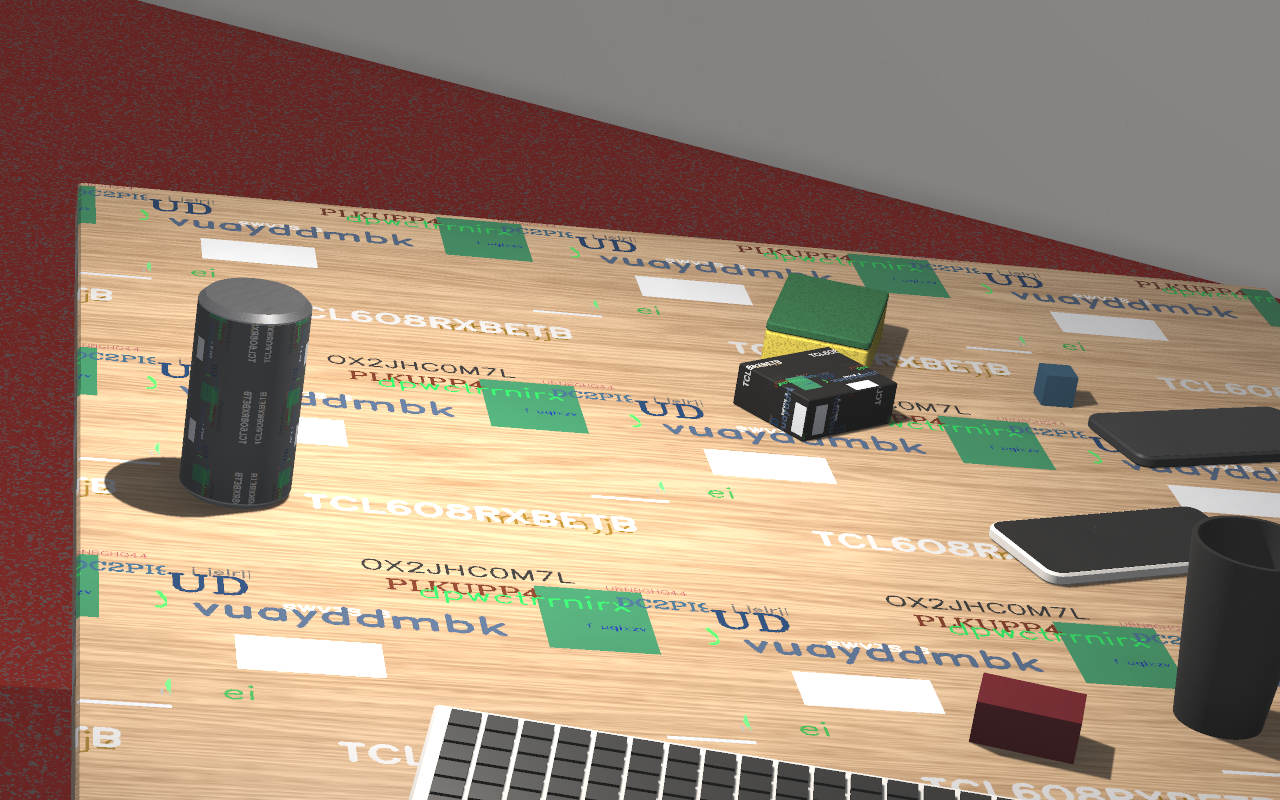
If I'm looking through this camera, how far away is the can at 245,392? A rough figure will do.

About 2.0 m

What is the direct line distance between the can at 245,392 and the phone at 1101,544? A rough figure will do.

About 0.5 m

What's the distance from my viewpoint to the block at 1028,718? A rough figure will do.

About 1.9 m

